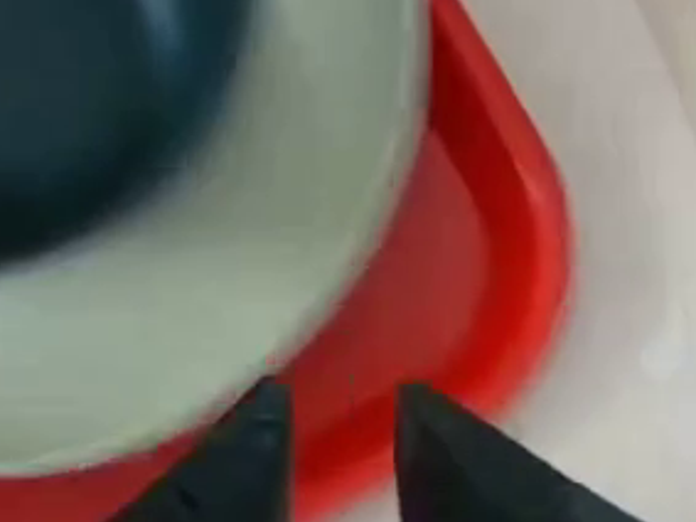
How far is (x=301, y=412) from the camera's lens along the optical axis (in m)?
0.261

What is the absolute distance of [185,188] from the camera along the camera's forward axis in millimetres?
256

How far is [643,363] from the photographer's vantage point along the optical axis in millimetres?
268

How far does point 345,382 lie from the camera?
26.3 cm

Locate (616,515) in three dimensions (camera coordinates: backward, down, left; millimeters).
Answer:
(-71, 22, -23)

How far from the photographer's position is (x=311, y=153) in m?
0.259

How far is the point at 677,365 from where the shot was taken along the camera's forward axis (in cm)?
26.8

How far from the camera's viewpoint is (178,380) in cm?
24.0

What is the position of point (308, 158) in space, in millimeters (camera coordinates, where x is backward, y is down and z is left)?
(-258, -33, 13)

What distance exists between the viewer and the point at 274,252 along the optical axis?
0.253 meters

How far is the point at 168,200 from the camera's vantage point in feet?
0.833

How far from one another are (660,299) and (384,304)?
0.297 feet

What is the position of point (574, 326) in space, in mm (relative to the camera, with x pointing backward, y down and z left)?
(-269, 22, -74)

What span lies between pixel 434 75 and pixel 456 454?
205 mm

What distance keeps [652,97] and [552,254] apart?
0.234 feet

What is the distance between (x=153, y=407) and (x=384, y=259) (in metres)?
0.090

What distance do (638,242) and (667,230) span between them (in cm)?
1.1

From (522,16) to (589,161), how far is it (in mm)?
54
